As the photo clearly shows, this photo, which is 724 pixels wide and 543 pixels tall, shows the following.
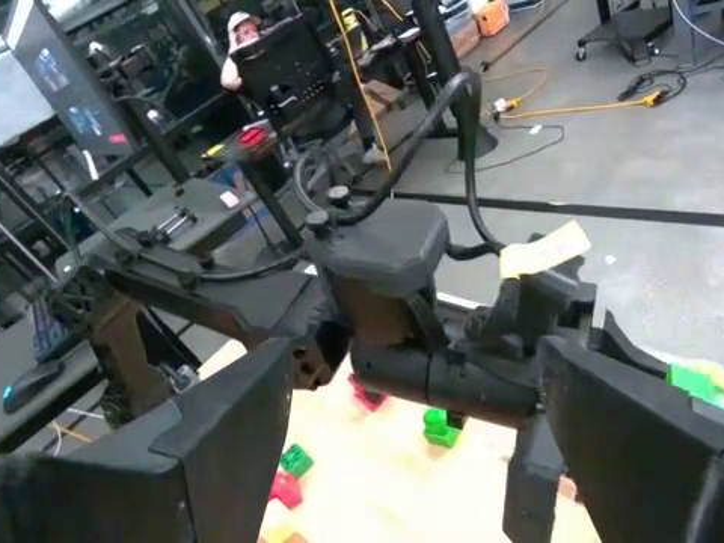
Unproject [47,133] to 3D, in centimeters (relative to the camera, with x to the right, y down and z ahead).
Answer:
(-189.7, -83.3, 297.5)

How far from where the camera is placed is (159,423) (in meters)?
0.067

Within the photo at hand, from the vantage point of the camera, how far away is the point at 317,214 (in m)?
0.278

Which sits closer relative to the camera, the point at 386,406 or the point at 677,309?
the point at 386,406

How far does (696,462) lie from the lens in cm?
6.0

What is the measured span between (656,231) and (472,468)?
1813 mm

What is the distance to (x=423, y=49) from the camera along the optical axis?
3.428 metres

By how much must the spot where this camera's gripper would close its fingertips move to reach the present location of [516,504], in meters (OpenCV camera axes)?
(0.055, 0.084, 0.104)

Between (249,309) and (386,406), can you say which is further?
(386,406)

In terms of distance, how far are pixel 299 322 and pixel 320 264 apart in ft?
0.226

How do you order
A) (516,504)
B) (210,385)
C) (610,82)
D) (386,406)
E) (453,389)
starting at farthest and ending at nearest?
1. (610,82)
2. (386,406)
3. (453,389)
4. (516,504)
5. (210,385)

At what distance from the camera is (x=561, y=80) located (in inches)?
137.11

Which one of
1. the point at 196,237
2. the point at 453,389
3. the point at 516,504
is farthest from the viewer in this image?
the point at 196,237

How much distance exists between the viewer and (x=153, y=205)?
54.84 inches

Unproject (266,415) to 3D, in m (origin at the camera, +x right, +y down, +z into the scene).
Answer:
(-0.017, 0.026, 0.087)

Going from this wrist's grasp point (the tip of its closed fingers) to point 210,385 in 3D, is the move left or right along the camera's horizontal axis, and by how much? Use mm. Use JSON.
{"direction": "left", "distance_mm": 38}

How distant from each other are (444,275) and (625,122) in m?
1.398

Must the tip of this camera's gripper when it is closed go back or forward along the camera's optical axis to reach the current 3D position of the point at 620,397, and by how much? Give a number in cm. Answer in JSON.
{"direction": "back", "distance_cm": 3.4}

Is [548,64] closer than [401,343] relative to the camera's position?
No

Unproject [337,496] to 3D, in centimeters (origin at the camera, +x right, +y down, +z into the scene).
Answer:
(-2.8, 25.6, 55.4)

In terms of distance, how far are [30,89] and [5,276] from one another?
1.112 metres

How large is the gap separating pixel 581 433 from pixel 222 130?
13.097ft

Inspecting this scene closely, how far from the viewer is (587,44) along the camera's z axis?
3700mm

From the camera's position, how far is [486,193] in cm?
275.8

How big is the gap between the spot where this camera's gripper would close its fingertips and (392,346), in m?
0.189

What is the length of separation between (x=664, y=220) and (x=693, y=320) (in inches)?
22.35

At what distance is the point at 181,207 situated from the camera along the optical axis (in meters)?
1.152
